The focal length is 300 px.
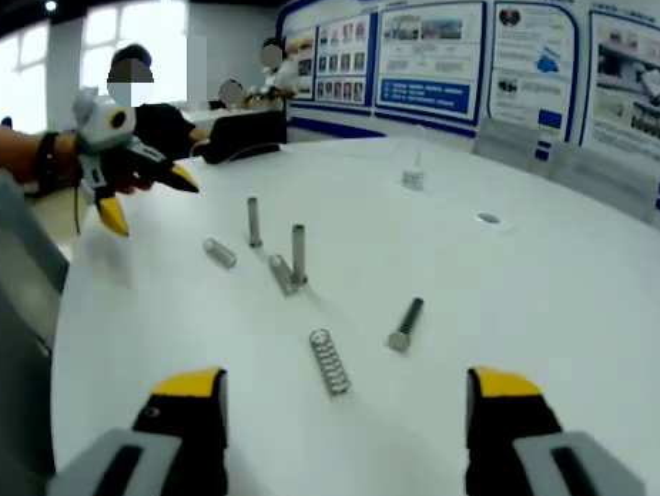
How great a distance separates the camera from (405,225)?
40.7cm

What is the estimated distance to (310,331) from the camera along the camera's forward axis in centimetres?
23.1

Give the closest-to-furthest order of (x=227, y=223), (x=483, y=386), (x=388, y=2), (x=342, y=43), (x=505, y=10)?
(x=483, y=386) < (x=227, y=223) < (x=505, y=10) < (x=388, y=2) < (x=342, y=43)

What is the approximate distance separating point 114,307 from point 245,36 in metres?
4.95

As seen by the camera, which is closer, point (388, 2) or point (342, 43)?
point (388, 2)

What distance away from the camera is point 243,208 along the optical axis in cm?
44.2

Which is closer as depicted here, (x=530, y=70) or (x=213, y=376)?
(x=213, y=376)

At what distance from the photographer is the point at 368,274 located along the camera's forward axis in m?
0.30

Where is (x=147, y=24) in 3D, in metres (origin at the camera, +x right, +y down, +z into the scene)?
(-2.563, -2.948, 2.653)

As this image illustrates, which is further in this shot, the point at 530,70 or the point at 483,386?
the point at 530,70

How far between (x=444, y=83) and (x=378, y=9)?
3.904 feet

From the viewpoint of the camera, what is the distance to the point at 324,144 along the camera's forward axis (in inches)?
36.69

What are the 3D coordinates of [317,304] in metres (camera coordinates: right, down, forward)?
(-0.012, 0.050, 0.261)

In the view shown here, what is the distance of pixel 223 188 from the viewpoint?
1.734 feet

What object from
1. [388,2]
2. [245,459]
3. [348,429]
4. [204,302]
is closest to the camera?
[245,459]

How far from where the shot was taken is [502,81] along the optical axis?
1653mm

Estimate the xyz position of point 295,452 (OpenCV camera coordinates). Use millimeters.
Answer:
(-21, 117, 142)

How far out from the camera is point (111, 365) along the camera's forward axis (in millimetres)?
174

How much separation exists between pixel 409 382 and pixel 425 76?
2651 millimetres

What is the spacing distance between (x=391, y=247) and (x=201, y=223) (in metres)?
0.26

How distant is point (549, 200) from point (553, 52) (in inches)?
63.71

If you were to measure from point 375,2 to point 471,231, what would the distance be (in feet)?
10.31

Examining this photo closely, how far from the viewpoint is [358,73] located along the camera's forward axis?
9.296ft
